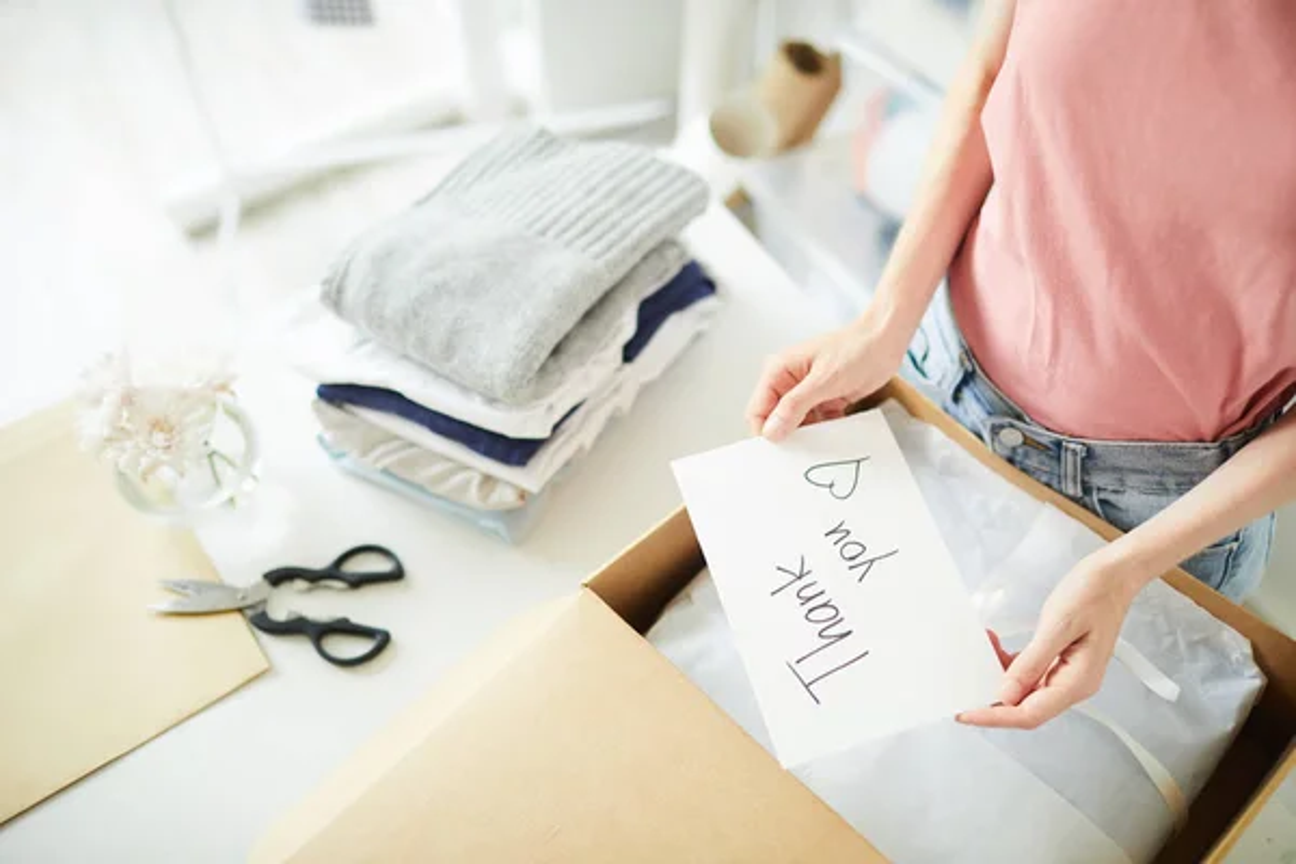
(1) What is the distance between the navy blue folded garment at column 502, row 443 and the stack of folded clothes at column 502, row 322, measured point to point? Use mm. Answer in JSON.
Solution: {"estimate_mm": 92}
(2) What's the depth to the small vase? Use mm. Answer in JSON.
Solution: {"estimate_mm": 978}
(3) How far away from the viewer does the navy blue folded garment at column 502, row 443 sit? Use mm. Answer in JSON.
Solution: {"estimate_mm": 955}
